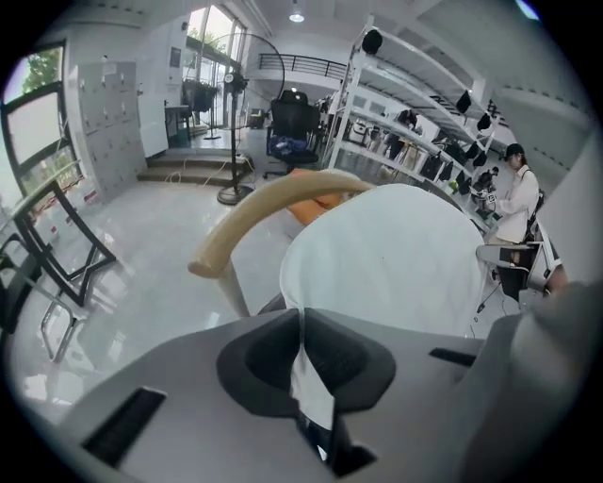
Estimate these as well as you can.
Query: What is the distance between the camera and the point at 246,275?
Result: 0.91 m
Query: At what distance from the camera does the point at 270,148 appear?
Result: 1.48 m
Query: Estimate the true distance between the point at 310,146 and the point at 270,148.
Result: 0.58 m
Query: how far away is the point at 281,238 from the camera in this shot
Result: 1.19 m
